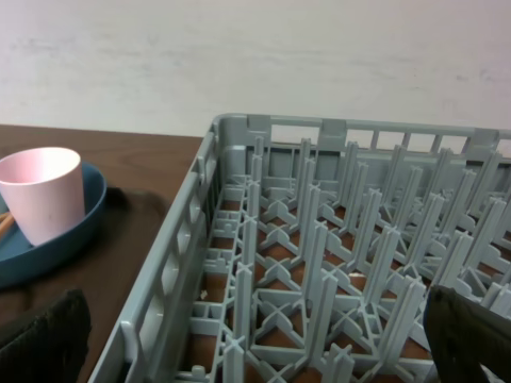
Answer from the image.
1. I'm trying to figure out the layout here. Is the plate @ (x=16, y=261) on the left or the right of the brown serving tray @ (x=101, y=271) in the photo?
left
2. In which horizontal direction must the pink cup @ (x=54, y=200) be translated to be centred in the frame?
right
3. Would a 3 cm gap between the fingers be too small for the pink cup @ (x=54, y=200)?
yes
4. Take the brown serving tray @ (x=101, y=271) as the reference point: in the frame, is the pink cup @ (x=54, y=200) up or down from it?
up
